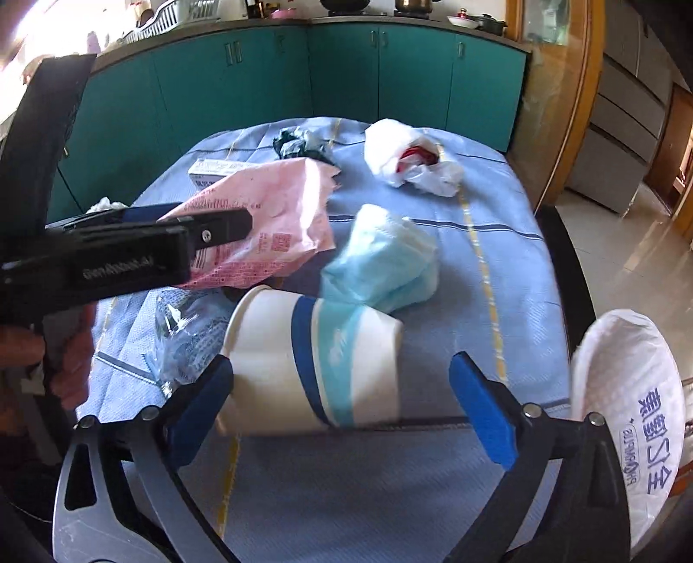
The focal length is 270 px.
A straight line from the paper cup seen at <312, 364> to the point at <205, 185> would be 22.4 cm long.
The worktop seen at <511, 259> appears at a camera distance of 19.7 cm.
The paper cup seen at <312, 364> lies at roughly 11.2 cm from the camera.
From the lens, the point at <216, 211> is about 12.5 cm away.
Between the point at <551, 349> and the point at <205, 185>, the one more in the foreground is the point at <551, 349>.
